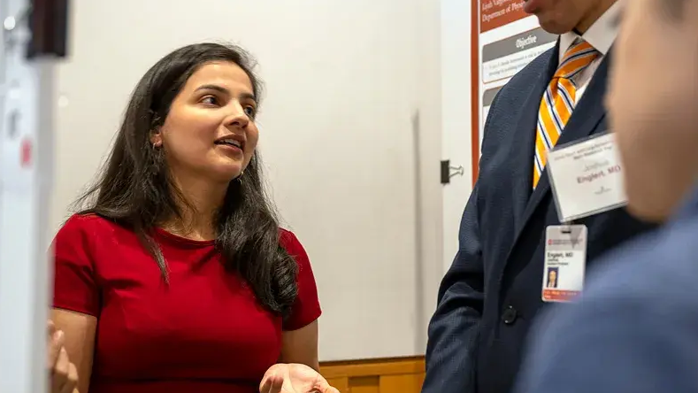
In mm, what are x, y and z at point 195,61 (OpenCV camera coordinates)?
(-388, -343, 2077)

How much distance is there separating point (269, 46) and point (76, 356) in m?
1.47

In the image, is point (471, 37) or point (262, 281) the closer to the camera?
point (262, 281)

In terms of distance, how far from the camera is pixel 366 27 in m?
3.03

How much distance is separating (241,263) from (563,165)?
0.98 meters

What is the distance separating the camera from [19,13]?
2.17ft

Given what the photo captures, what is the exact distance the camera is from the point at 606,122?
113 centimetres

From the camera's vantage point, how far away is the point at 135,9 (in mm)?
2622

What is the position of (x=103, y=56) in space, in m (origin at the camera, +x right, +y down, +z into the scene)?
(-0.77, -0.44, 2.56)

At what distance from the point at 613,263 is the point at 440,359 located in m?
0.85

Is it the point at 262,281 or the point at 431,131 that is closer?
the point at 262,281

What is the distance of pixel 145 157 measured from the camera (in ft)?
6.60

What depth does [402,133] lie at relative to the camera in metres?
3.07

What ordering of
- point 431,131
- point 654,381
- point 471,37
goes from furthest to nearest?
point 431,131, point 471,37, point 654,381

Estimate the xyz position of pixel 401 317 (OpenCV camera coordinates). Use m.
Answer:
(0.19, 0.44, 3.00)

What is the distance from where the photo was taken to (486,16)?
2589 millimetres

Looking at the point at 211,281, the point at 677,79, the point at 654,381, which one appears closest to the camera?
the point at 654,381

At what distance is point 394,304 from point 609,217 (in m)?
1.95

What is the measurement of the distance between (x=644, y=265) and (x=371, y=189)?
2.59 metres

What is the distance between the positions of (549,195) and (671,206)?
1.90ft

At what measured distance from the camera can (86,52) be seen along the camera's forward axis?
2542 mm

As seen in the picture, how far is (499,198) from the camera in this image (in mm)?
1260

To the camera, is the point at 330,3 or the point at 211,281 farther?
the point at 330,3
